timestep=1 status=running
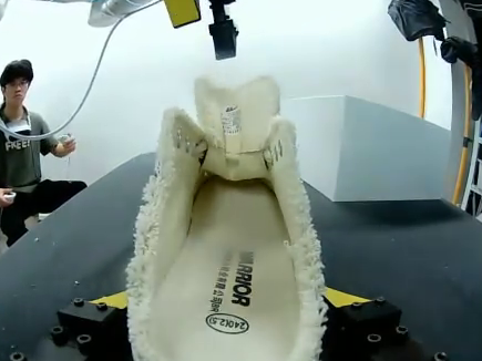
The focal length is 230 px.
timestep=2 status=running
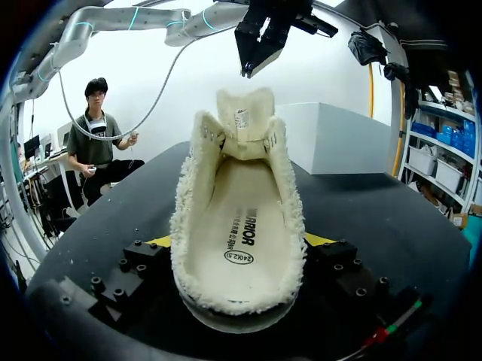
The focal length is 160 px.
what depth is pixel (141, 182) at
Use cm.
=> 23.6 cm.
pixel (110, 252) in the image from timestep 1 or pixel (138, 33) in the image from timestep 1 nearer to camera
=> Pixel (110, 252) in the image from timestep 1.
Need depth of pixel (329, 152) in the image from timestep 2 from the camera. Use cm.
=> 28.0 cm.
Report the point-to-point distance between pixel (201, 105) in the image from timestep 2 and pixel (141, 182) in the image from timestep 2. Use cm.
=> 133.8 cm.
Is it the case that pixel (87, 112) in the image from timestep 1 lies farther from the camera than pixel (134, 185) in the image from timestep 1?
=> Yes.
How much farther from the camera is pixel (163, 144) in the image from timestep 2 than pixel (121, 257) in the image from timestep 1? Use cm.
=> 133.4 cm.
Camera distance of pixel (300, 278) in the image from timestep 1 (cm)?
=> 7.8 cm.
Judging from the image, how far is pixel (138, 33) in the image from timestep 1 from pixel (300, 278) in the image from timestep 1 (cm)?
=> 171.1 cm.
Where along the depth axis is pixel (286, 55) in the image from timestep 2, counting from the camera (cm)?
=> 114.3 cm.
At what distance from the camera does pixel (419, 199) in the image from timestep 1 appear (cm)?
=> 32.9 cm.
